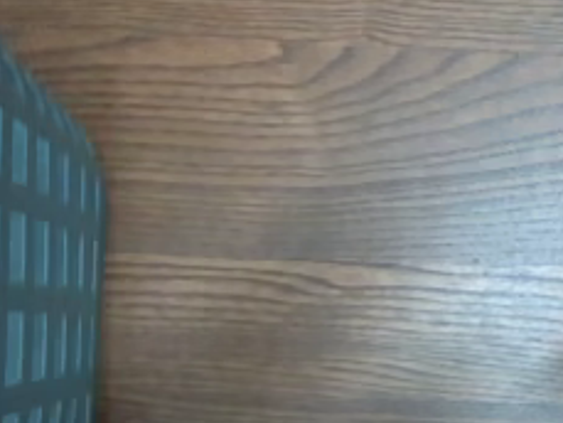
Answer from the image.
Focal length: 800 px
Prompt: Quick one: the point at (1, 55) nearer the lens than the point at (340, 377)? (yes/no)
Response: yes

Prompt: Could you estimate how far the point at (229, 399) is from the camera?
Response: 17.1 inches

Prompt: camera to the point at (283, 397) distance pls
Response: 16.9 inches

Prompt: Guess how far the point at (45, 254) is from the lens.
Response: 14.1 inches

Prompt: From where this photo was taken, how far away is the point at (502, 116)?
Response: 17.0 inches

